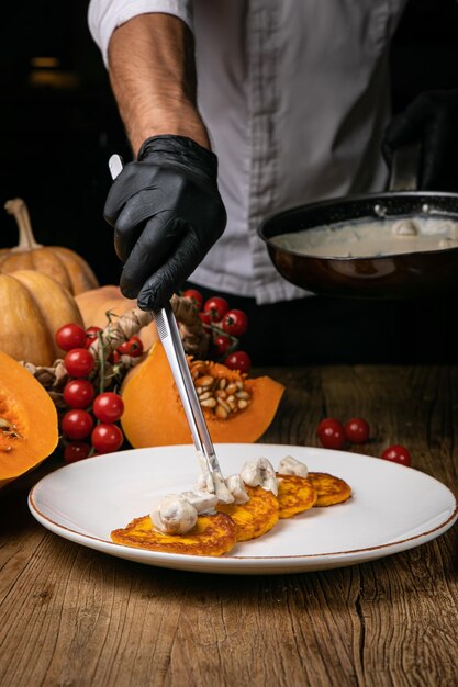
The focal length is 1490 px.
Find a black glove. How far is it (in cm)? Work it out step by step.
Location: (164, 216)
Edges: (144, 308), (181, 137)
Size in the image = sqrt((181 - 144)^2 + (308 - 137)^2) = 175 px
Real size: about 13.5 cm
Depth = focal length * real size / size in the image = 1490 * 13.5 / 175 = 114.9 cm
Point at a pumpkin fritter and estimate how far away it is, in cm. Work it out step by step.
Location: (188, 543)
Edges: (111, 537), (235, 536)
Size in the image = sqrt((235 - 111)^2 + (537 - 536)^2) = 124 px
Real size: about 8.5 cm
Depth = focal length * real size / size in the image = 1490 * 8.5 / 124 = 102.1 cm
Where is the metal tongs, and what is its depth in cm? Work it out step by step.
Location: (185, 382)
Edges: (112, 155), (221, 497)
Size in the image = sqrt((221 - 112)^2 + (497 - 155)^2) = 359 px
Real size: about 26.9 cm
Depth = focal length * real size / size in the image = 1490 * 26.9 / 359 = 111.6 cm
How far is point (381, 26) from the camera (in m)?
1.697
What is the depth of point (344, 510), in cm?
111.5
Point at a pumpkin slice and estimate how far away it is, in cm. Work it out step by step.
Location: (169, 414)
Edges: (124, 402), (277, 405)
Size in the image = sqrt((277 - 124)^2 + (405 - 402)^2) = 153 px
Real size: about 13.3 cm
Depth = focal length * real size / size in the image = 1490 * 13.3 / 153 = 129.5 cm
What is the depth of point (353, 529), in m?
1.082
